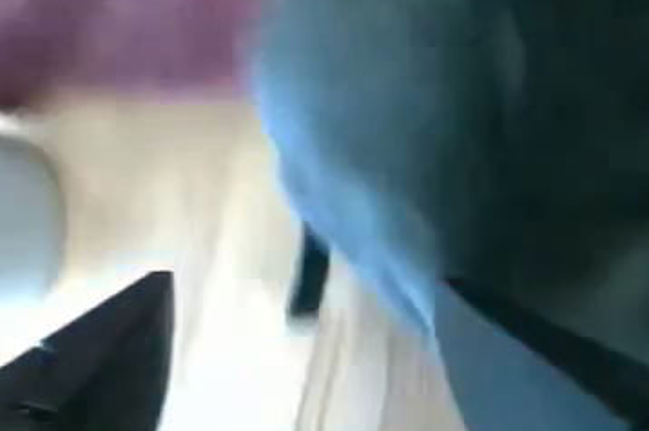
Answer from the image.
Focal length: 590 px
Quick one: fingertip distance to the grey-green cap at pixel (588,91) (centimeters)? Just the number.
12.0
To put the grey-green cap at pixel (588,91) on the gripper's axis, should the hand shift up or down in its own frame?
up
